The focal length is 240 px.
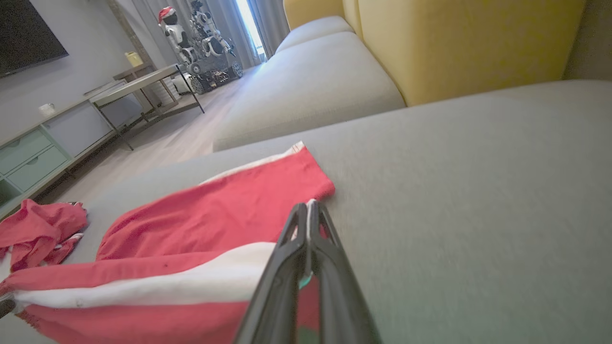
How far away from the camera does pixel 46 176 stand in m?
1.68

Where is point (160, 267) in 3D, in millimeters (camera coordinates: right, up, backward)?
(-112, -59, -179)

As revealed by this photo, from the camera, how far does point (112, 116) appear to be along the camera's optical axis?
2266mm

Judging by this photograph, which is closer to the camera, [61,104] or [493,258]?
[493,258]

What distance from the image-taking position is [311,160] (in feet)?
1.08

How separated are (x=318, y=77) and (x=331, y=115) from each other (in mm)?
227

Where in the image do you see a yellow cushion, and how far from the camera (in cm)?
(459, 42), 44.4 cm

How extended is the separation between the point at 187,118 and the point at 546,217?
105.95 inches

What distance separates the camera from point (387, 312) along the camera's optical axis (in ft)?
0.57

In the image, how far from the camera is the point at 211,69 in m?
3.10

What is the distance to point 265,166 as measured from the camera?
357 mm

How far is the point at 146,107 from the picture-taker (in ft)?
8.98

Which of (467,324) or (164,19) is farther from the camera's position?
(164,19)

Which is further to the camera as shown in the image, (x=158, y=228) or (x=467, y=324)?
(x=158, y=228)

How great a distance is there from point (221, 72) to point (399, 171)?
11.345ft

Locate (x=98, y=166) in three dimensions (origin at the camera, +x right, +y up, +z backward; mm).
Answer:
(-1864, 226, -2054)

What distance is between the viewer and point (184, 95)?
3375 mm

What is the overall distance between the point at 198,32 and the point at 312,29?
201.6 cm
